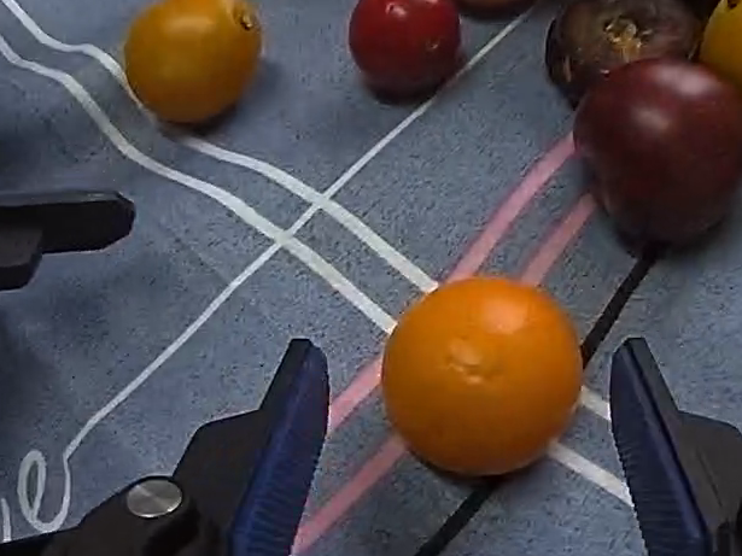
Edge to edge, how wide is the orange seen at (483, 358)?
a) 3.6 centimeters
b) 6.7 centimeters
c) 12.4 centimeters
a)
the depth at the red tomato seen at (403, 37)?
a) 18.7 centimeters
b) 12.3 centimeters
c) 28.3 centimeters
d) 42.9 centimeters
a)
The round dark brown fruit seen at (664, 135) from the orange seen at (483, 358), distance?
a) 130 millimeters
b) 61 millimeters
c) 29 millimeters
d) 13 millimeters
b)
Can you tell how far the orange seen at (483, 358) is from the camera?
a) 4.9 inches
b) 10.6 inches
a)
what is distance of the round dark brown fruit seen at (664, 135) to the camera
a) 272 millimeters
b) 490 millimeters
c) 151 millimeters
c)
